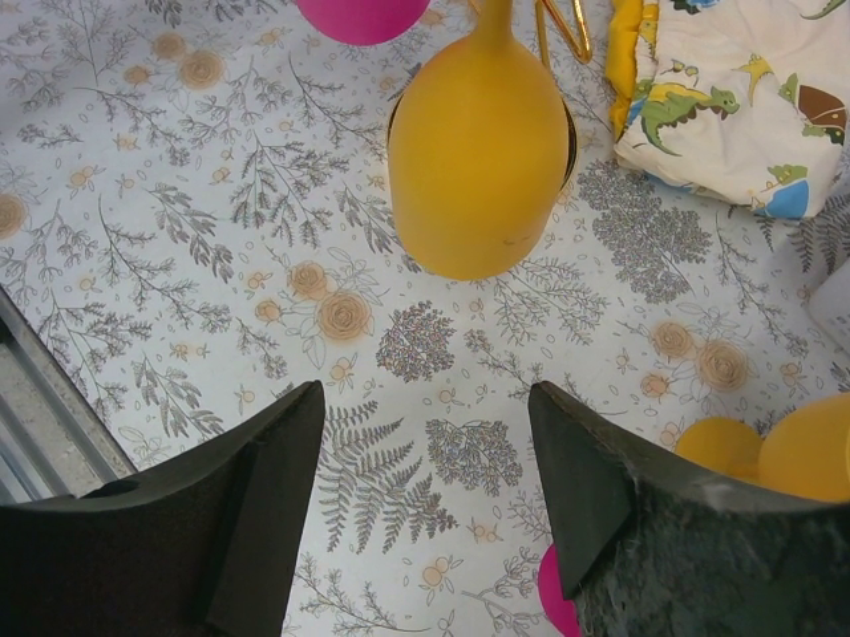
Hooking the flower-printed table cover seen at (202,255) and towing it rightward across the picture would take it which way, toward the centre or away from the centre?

toward the centre

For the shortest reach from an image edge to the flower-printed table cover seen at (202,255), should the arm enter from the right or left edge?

left

